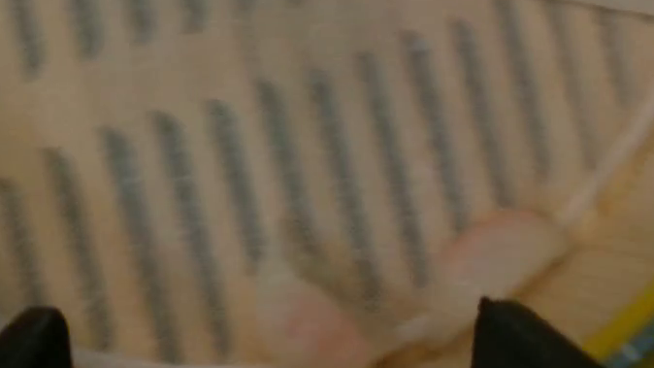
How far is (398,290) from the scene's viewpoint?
0.237 meters

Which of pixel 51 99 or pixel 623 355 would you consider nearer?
pixel 51 99

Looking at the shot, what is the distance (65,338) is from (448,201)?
15.4 centimetres

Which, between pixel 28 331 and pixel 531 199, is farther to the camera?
pixel 531 199

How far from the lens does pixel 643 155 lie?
25.5 centimetres

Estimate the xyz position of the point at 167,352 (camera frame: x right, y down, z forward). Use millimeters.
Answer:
(-39, 42, 217)

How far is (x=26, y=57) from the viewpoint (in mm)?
206

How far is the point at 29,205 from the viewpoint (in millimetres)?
208

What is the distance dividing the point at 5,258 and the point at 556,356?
15.1cm

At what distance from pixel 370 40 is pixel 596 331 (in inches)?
3.52

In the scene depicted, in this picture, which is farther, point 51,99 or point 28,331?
point 51,99

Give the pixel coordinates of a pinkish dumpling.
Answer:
(312, 329)

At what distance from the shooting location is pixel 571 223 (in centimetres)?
25.1

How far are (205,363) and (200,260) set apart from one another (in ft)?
0.084

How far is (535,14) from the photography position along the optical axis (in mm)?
246

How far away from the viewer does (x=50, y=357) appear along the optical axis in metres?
0.096

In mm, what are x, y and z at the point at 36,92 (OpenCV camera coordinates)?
(-70, -22, 207)

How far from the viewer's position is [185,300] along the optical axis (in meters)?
0.219
